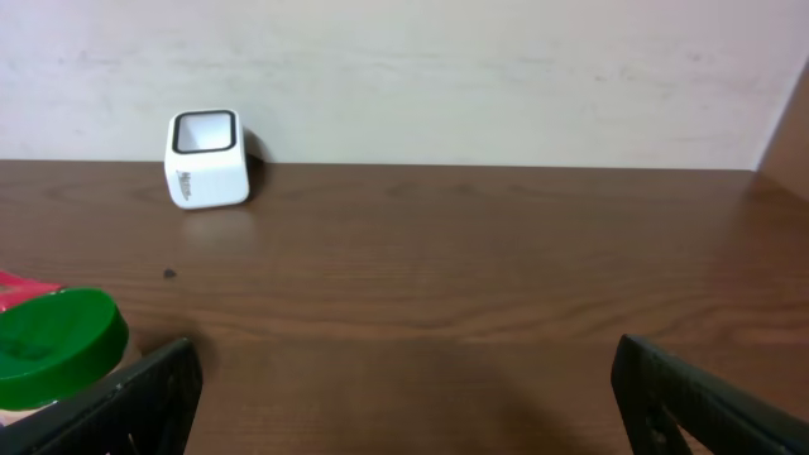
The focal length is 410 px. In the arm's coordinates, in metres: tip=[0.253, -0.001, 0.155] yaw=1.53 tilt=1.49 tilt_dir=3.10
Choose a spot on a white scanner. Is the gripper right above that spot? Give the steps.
White scanner: pixel (206, 158)
Going straight down, the gripper lands: below the picture
Gap right in the picture ~ -0.226 m
Gap up in the picture ~ 0.377 m
Picture right, in the arm's axes = (cos(yaw), sin(yaw)) = (cos(1.53), sin(1.53)) = (0.041, 0.999)
Picture up, in the arm's axes = (-sin(yaw), cos(yaw)) = (-0.999, 0.041)
Move = gap right * picture right + gap up * picture up = -0.226 * (0.041, 0.999) + 0.377 * (-0.999, 0.041) = (-0.386, -0.210) m
Target = tip + move = (0.253, -0.001) + (-0.386, -0.210) = (-0.133, -0.211) m
Length of the move = sqrt((-0.386)**2 + (-0.210)**2) = 0.439 m
Lined up (within 0.02 m)? 0.439 >= 0.02, so no
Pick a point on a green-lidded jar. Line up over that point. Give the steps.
Green-lidded jar: pixel (57, 348)
Going straight down, the gripper lands: below the picture
Gap right in the picture ~ -0.170 m
Gap up in the picture ~ 0.078 m
Picture right, in the arm's axes = (cos(yaw), sin(yaw)) = (cos(1.53), sin(1.53)) = (0.041, 0.999)
Picture up, in the arm's axes = (-sin(yaw), cos(yaw)) = (-0.999, 0.041)
Move = gap right * picture right + gap up * picture up = -0.170 * (0.041, 0.999) + 0.078 * (-0.999, 0.041) = (-0.085, -0.167) m
Target = tip + move = (0.253, -0.001) + (-0.085, -0.167) = (0.168, -0.168) m
Length of the move = sqrt((-0.085)**2 + (-0.167)**2) = 0.187 m
Already lined up (within 0.02 m)? 0.187 >= 0.02, so no
